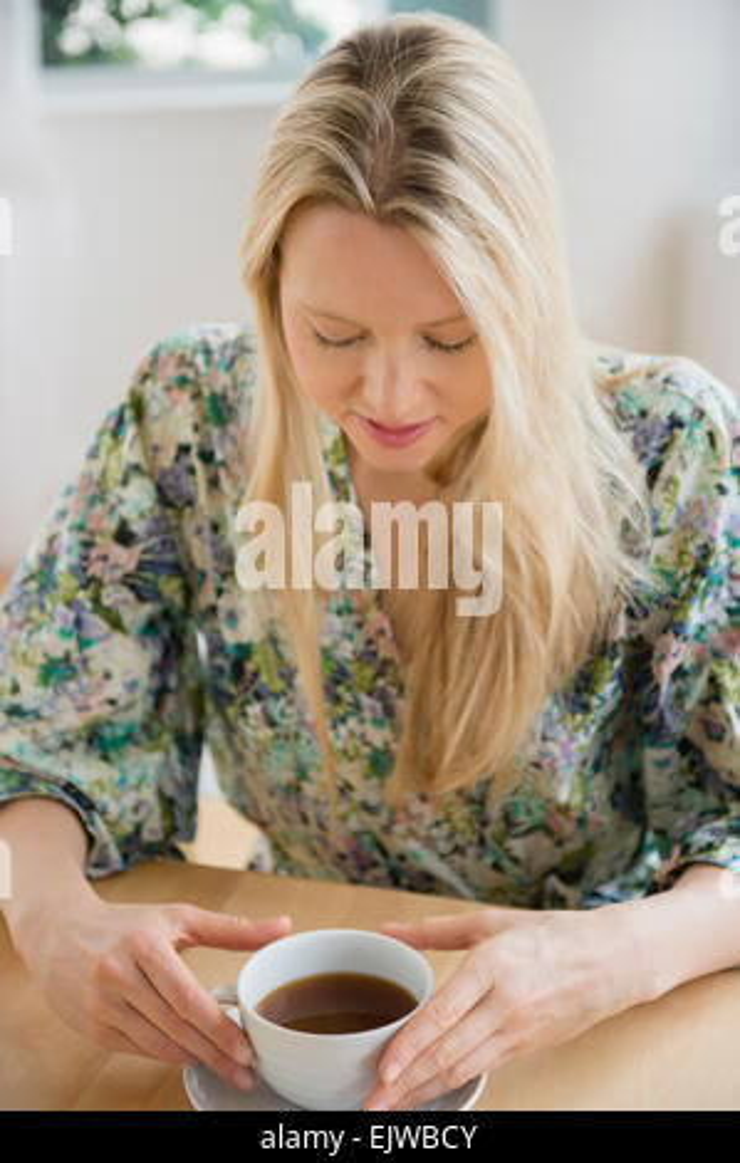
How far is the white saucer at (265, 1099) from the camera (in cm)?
69.7
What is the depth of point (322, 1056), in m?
0.666
